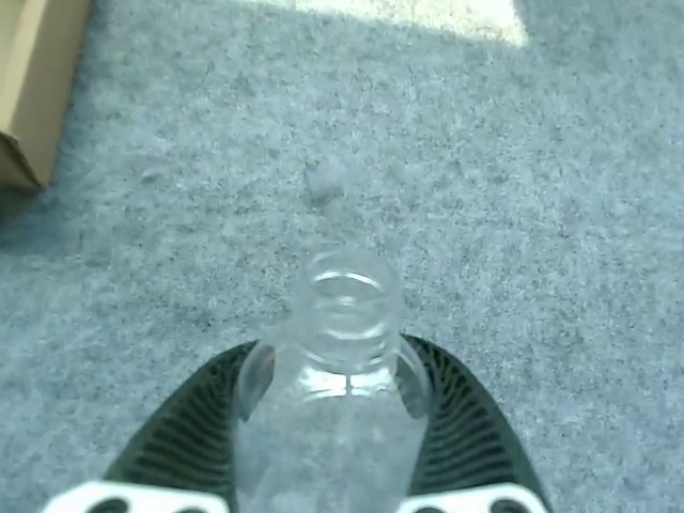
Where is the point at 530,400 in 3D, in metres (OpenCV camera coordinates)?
(0.072, 0.058, 0.196)

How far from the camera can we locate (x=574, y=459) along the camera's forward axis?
19.6 centimetres

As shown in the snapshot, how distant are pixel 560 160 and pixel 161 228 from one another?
0.179m

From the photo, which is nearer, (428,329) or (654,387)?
(428,329)

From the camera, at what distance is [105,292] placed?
16.4 cm

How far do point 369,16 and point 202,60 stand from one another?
0.079 meters

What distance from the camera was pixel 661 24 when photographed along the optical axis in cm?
27.2

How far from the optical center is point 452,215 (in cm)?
20.6

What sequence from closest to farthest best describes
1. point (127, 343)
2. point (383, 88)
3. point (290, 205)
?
point (127, 343) → point (290, 205) → point (383, 88)

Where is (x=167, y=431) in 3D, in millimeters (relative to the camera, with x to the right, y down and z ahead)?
(-33, 31, 85)

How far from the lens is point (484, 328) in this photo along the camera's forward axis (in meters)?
0.198

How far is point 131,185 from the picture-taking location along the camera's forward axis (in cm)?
17.4

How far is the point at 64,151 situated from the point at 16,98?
0.043m

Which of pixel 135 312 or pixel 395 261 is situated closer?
pixel 135 312

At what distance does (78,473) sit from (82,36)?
0.155 meters

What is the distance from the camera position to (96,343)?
0.159 meters

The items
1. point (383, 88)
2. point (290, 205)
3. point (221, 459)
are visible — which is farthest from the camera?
point (383, 88)

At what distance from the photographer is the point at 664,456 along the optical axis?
0.207 metres

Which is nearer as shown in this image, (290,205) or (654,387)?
(290,205)

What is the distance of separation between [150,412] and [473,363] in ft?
0.395

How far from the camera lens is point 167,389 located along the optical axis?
162mm

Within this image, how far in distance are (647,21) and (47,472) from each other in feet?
1.141

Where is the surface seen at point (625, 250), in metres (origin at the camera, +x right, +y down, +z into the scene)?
(0.127, -0.003, 0.226)
